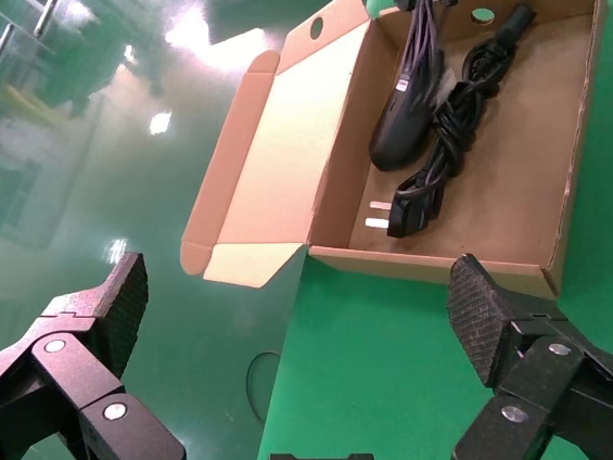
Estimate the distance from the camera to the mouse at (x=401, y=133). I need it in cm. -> It's about 39.8 centimetres away.
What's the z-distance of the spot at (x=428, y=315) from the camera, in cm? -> 36.5 centimetres, roughly.
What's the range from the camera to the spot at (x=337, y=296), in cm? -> Maybe 41.4 centimetres.
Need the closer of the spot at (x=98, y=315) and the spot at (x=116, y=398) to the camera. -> It's the spot at (x=116, y=398).
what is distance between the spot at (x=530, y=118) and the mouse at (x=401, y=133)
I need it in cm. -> Looks like 9.5 centimetres.
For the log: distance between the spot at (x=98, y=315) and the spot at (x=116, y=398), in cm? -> roughly 3.7 centimetres
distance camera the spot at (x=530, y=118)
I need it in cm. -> Close to 37.7 centimetres.
